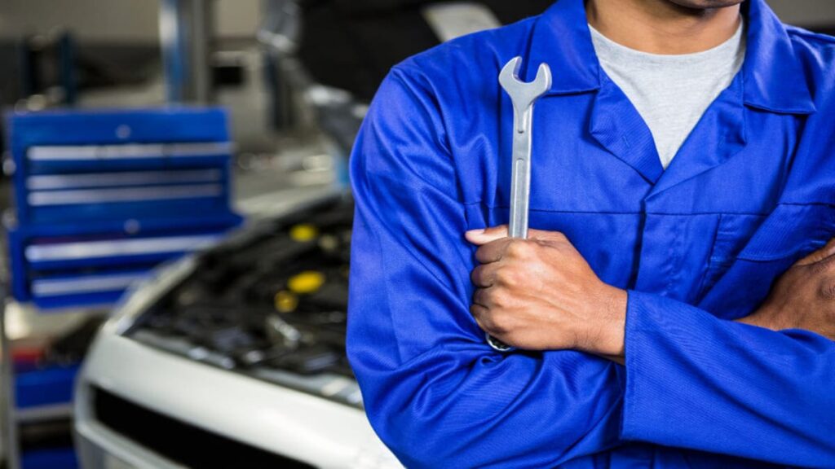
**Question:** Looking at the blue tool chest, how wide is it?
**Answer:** It measures about 0.70 meters.

